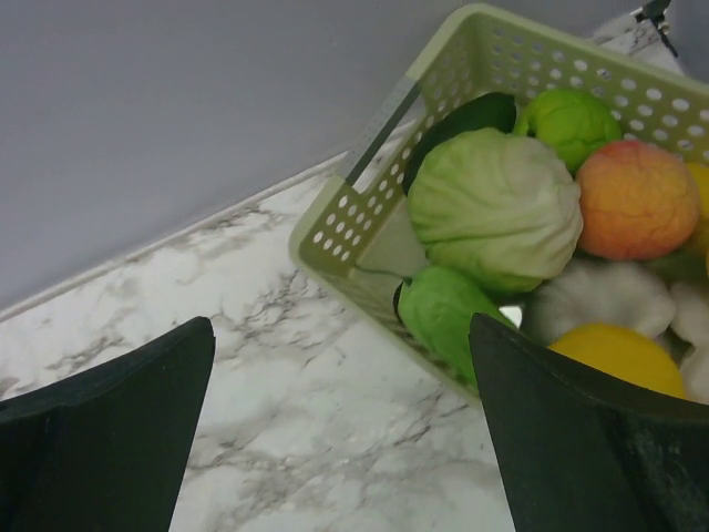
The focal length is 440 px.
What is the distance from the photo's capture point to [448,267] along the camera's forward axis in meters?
0.23

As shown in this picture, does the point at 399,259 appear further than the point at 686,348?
Yes

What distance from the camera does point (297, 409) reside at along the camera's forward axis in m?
0.35

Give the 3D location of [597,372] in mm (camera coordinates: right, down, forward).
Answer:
(51, 22, 91)

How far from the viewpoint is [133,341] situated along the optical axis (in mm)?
416

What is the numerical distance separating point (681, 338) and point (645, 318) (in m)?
0.02

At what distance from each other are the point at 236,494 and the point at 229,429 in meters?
0.05

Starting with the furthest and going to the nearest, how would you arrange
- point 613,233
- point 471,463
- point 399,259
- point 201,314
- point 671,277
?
point 201,314
point 399,259
point 471,463
point 671,277
point 613,233

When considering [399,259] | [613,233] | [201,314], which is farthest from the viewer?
[201,314]

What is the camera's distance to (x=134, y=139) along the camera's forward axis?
30.9cm

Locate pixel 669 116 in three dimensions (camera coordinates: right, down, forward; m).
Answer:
(0.185, -0.090, 0.254)

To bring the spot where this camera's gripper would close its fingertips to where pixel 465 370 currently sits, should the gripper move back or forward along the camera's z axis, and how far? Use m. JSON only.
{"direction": "forward", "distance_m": 0.082}

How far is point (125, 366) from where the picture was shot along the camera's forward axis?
0.324 feet

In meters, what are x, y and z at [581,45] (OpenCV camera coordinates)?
(0.131, -0.130, 0.252)

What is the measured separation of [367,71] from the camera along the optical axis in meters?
0.32

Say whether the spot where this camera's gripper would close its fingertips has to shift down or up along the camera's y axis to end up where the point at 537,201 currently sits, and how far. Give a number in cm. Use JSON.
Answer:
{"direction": "up", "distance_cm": 5.2}

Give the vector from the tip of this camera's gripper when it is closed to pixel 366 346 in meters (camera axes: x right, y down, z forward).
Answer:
(0.013, 0.041, 0.193)

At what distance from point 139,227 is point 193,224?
0.165 ft

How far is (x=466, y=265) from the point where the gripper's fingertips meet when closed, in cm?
10.5

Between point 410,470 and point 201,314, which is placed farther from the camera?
point 201,314

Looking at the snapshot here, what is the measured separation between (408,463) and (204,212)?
0.29 metres

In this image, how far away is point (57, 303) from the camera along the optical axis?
461 mm

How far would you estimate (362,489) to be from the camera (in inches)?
12.56

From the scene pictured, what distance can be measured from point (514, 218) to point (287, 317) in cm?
21.8

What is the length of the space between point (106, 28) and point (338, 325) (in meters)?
0.24

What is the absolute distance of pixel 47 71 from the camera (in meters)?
0.24

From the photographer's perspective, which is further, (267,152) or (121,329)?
(121,329)
